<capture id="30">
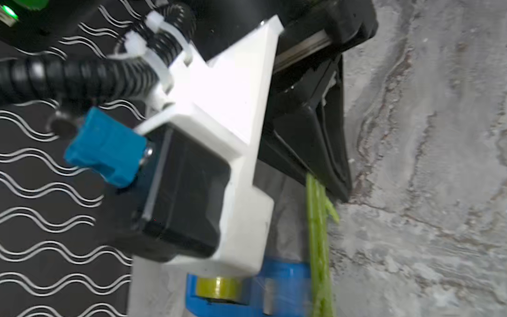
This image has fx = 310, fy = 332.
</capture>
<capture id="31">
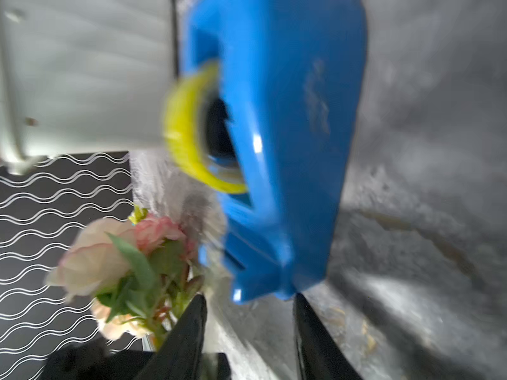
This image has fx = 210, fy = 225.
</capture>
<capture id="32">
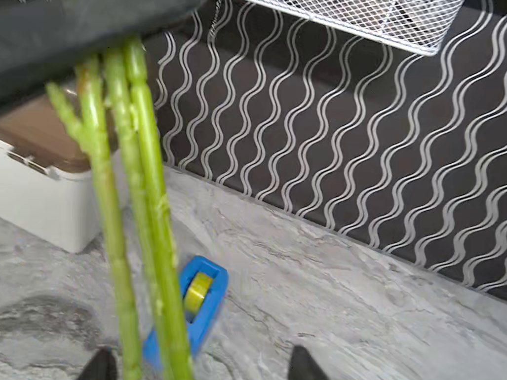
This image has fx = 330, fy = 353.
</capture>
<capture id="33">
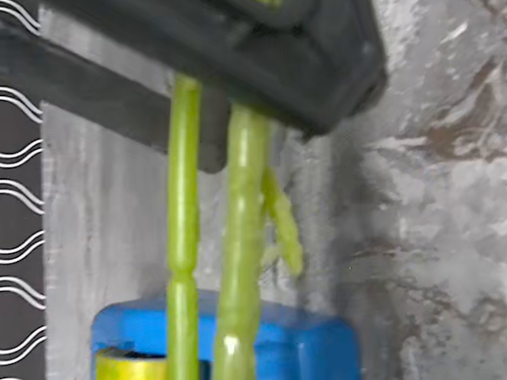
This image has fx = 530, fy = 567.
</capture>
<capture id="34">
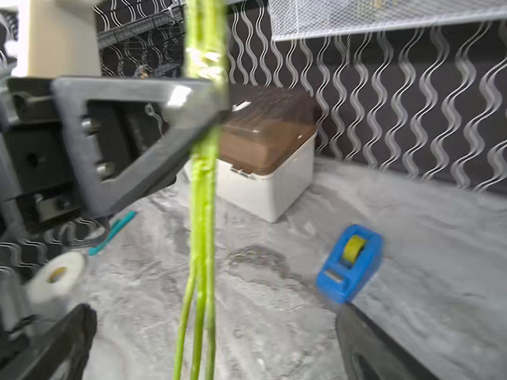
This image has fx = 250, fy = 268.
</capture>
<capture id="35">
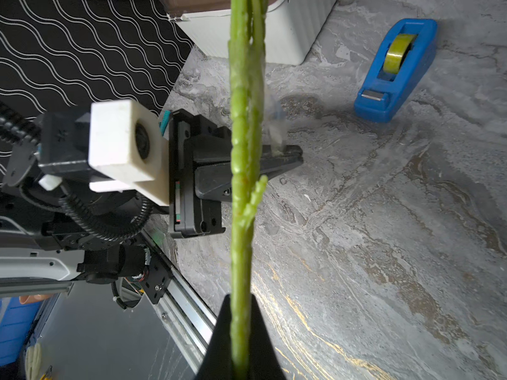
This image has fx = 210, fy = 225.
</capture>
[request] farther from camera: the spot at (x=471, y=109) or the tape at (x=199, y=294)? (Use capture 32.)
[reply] The spot at (x=471, y=109).
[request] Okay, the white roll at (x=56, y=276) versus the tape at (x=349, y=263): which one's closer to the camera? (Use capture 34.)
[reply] The tape.
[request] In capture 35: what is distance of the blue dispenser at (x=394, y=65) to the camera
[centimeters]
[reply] 28.8 centimetres.
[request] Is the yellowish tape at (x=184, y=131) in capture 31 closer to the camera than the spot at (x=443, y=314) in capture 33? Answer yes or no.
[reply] Yes.
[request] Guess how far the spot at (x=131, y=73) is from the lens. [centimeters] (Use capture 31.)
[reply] 18.9 centimetres.
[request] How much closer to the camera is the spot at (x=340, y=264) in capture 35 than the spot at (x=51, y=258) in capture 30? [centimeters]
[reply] 12.1 centimetres.
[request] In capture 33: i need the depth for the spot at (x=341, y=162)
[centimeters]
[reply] 18.2 centimetres.
